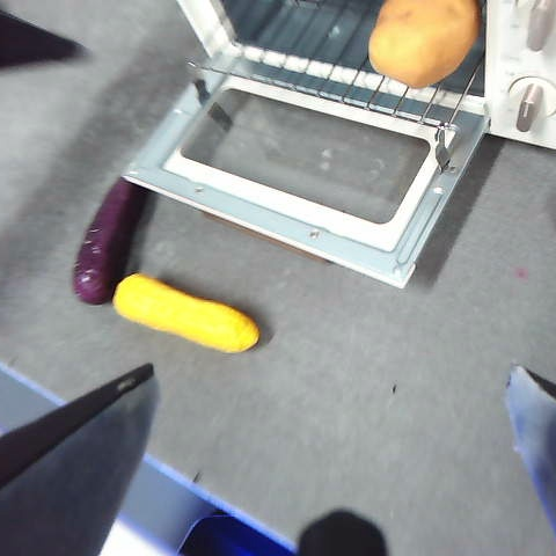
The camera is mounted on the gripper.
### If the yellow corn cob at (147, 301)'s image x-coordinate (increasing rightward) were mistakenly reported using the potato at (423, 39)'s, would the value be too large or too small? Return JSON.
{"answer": "too large"}

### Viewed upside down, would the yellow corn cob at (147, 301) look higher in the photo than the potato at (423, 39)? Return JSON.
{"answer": "yes"}

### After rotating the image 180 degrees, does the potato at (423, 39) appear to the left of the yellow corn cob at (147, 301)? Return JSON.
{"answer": "yes"}

